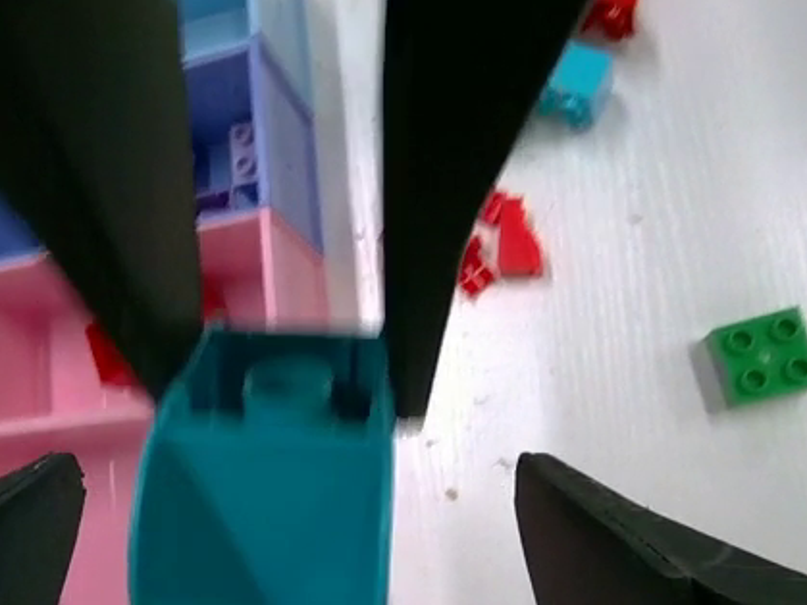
### Work out how far left or right the red lego @ [613, 12] is from the claw. In cm, please. Count right as positive.
12.7

### fingertips to the red lego @ [613, 12], forward component along the approach axis only? In cm, please.
23.3

